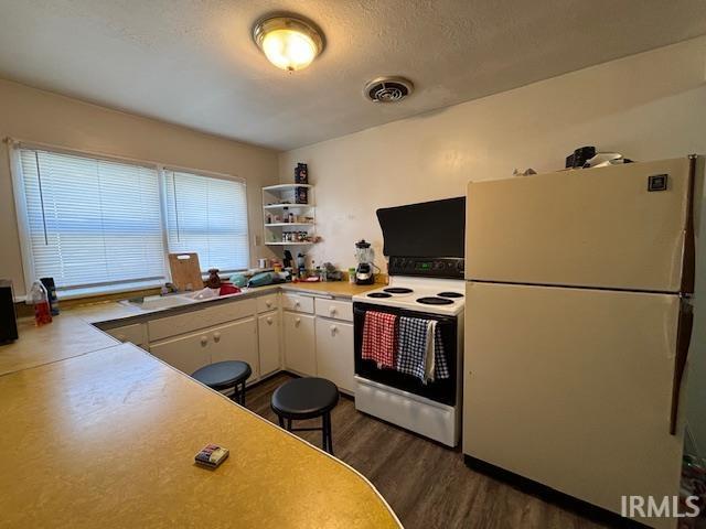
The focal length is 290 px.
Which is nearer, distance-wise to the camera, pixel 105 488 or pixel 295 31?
pixel 105 488

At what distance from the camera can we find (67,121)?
80.4 inches

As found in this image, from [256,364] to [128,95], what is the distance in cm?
225

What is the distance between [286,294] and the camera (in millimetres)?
2740

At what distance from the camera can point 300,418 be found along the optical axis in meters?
1.26

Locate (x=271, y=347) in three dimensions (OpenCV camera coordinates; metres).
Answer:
(-0.76, 0.78, 2.73)

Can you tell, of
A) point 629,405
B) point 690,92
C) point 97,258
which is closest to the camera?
point 629,405

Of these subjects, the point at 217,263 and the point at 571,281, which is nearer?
the point at 571,281

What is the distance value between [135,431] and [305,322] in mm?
1849

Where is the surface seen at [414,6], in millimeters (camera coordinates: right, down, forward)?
(268, -1132, 1269)

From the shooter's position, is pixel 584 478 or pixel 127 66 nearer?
pixel 584 478

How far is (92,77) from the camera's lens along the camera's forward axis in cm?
177

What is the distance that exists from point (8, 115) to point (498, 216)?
3025 millimetres

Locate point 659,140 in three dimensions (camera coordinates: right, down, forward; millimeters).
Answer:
(1742, -706, 1649)

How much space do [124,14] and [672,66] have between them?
2.78 meters

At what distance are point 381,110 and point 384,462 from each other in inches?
99.2

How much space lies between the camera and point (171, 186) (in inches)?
103

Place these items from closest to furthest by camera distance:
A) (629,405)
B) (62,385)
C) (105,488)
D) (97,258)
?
(105,488), (62,385), (629,405), (97,258)

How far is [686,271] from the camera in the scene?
1129 mm

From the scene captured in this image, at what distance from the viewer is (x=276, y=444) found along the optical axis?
2.32ft

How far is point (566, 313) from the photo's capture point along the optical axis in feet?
4.44

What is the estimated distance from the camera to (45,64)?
5.36ft

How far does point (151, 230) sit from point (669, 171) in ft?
10.8
